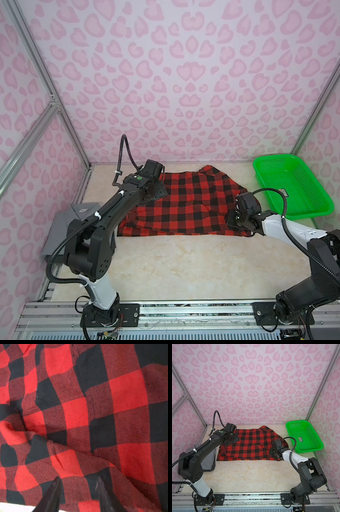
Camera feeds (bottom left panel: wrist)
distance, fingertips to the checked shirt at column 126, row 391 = 10.9 cm
